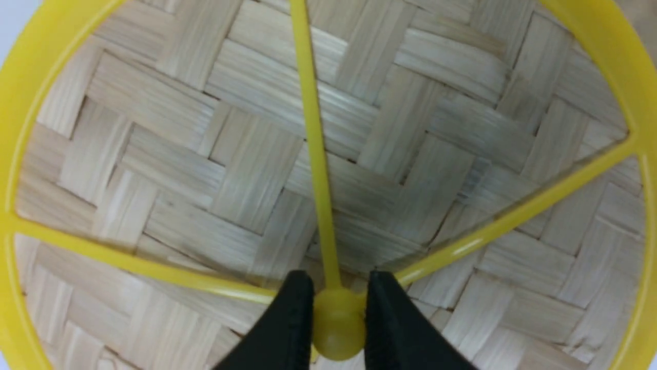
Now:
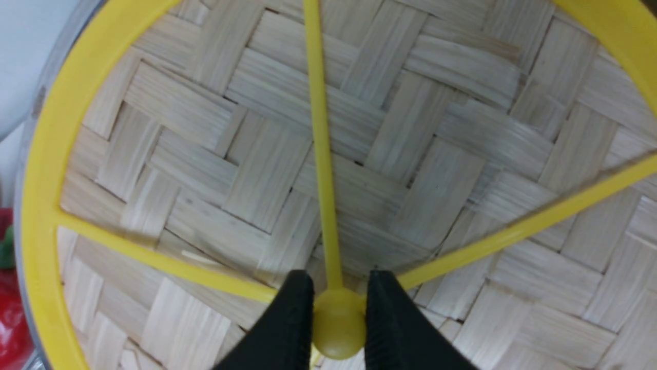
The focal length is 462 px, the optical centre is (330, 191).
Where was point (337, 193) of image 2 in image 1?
moved
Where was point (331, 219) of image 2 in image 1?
moved
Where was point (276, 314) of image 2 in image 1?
on the gripper
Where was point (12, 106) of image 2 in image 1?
out of view
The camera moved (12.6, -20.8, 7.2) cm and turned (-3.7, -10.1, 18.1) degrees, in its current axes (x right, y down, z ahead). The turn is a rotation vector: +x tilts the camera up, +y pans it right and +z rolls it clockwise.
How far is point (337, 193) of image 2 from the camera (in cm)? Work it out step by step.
Same point in image 1: it moved, so can't triangulate
Depth ≈ 11.3 cm
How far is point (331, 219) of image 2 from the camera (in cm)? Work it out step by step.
Same point in image 1: it moved, so can't triangulate
Depth ≈ 11.2 cm
